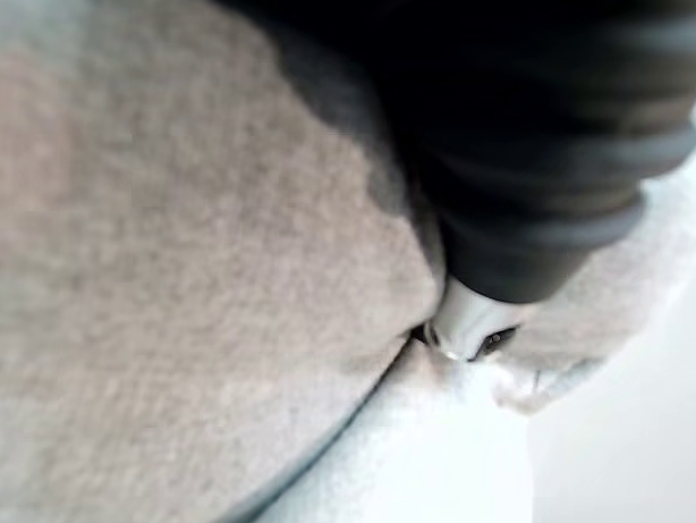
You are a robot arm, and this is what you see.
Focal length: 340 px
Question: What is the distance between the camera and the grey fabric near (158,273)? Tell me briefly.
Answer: Somewhere near 4.8 cm.

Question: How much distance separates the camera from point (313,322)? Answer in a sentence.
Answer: That's 6.3 cm.

